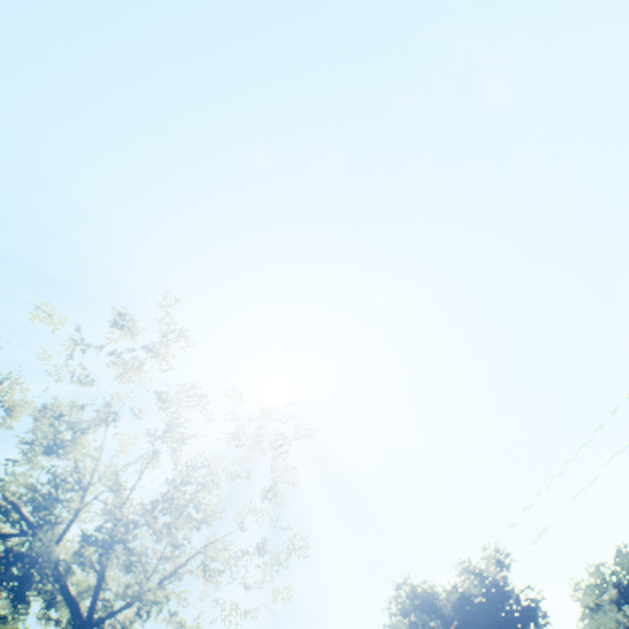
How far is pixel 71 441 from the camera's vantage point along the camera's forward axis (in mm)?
16695

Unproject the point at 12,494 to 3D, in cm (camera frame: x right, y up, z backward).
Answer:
(-994, -618, -1618)

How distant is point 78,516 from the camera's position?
17.2 metres

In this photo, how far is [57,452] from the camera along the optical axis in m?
16.9

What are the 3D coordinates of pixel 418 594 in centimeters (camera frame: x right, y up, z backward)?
(1520, -4204, -6950)

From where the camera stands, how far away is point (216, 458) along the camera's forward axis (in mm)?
19598

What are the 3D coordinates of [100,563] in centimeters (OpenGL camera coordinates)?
(-727, -872, -1633)

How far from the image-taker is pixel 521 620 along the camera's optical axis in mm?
60198

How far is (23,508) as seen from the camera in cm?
1855

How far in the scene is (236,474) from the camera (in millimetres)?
20116

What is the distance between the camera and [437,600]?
70.0m

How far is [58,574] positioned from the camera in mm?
15712
